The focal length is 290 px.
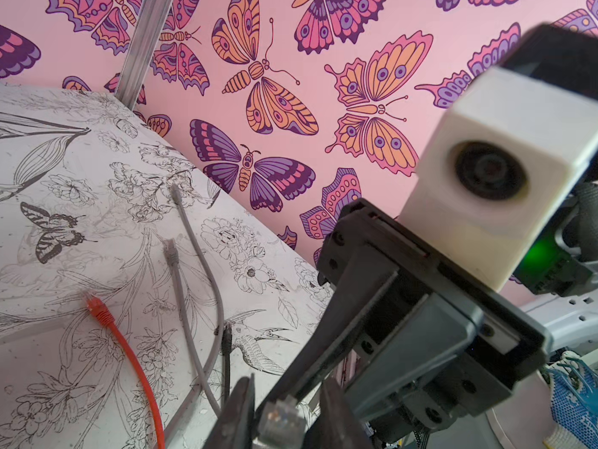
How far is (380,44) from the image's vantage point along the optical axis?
554 mm

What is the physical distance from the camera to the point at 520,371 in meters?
0.119

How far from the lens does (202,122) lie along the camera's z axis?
27.02 inches

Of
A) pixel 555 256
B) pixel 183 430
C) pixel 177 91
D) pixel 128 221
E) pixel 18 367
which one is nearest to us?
pixel 555 256

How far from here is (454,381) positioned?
0.435ft

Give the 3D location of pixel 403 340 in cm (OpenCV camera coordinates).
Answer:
(3.8, 4.0, 10.8)

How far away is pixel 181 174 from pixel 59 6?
32.1 cm

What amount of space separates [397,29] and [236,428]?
63.6 cm

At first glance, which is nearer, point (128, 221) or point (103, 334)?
point (103, 334)

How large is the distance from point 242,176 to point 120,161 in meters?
0.267

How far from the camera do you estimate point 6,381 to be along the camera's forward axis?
0.216 m

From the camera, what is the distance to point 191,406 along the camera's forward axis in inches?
11.42

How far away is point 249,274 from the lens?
50.3 cm

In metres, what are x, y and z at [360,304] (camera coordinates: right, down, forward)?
(0.025, 0.031, 0.120)

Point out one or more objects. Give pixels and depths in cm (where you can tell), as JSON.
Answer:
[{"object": "plug", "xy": [280, 424], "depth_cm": 7.8}, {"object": "orange cable", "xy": [142, 369]}]

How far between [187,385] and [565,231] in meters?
0.351

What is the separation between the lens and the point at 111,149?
513 mm

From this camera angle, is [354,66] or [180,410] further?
[354,66]
